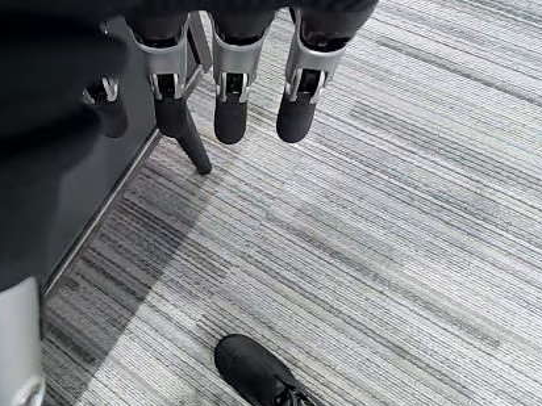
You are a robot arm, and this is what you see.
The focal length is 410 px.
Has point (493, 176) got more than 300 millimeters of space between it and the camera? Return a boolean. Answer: true
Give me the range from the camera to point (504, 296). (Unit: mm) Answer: approx. 578 millimeters
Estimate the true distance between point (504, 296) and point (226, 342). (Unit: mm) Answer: approx. 355 millimeters
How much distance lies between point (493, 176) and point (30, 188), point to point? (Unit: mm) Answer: approx. 660 millimeters
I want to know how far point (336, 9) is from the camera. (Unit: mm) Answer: approx. 80 millimeters
